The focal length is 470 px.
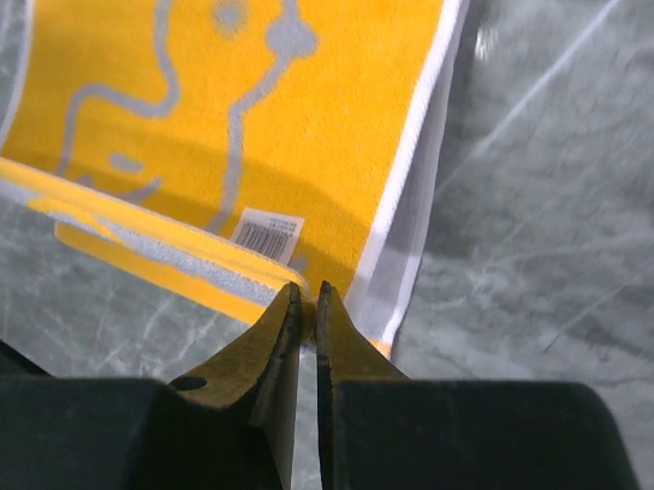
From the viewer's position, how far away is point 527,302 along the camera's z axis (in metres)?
0.195

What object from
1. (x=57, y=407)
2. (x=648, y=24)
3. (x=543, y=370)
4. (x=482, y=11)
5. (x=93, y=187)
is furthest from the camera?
(x=93, y=187)

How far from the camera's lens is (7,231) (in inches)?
13.67

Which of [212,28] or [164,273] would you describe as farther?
[164,273]

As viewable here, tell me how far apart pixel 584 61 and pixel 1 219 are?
0.382 meters

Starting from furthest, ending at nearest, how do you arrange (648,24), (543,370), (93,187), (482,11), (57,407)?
(93,187)
(543,370)
(482,11)
(648,24)
(57,407)

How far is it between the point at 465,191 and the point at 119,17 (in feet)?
0.648

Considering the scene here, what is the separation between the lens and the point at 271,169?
0.686 ft

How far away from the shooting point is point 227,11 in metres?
0.212

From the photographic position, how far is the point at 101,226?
19.8cm

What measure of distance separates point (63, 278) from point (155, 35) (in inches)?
7.45

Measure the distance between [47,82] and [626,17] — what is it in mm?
292

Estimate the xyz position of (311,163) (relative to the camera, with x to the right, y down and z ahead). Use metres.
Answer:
(-0.006, -0.034, 0.200)

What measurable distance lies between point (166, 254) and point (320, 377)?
122mm

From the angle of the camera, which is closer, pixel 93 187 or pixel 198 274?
pixel 198 274

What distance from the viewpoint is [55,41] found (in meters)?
0.268

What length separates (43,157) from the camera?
0.276 meters

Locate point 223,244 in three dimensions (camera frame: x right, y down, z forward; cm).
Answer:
(-3.6, 0.0, 16.6)

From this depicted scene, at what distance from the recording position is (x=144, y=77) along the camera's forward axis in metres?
0.240

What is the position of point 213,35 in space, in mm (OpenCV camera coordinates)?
(-53, -97, 217)

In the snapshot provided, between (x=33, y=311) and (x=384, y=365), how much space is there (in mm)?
359

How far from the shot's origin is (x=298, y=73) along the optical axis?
200 millimetres
